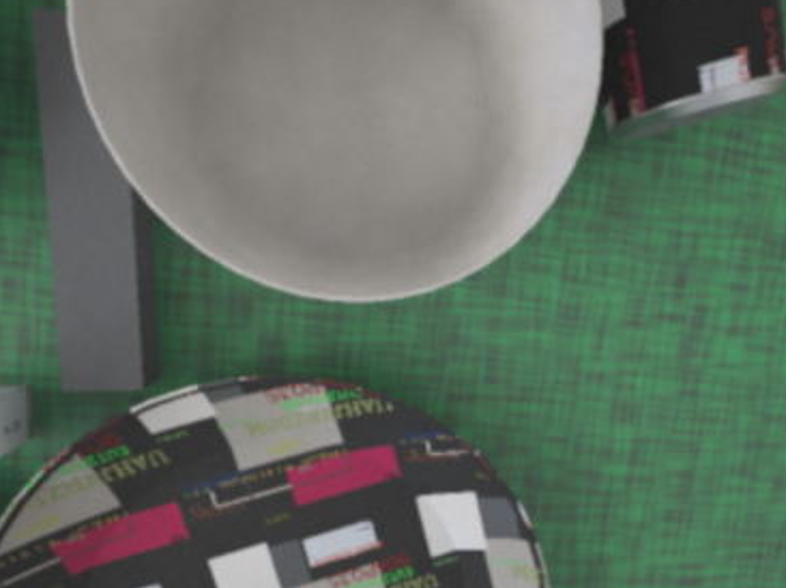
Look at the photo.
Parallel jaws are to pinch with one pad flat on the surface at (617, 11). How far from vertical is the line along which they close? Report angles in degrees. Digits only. 72
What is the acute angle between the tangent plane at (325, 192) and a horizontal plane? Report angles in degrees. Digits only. 0
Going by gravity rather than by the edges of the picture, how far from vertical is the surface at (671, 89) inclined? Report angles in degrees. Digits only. 45
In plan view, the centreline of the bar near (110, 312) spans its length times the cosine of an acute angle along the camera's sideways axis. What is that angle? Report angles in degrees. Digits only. 90
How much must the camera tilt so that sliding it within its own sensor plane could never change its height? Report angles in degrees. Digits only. 6
